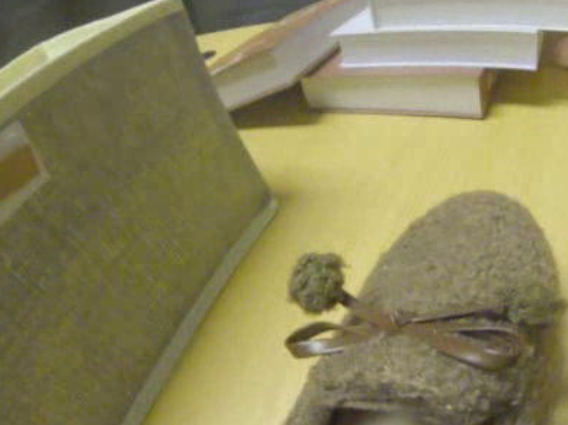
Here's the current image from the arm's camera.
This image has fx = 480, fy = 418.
(1) What distance is the spot at pixel column 141, row 286 from the camera at?
Solution: About 243 millimetres.
(2) What distance is the spot at pixel column 118, row 267 from the camera at?
Solution: About 230 millimetres.
(3) What distance is the spot at pixel column 410, row 160 from the camera at?
Solution: About 317 millimetres.
(4) What distance is the spot at pixel column 153, row 200 from the camera at?
Solution: About 244 millimetres.
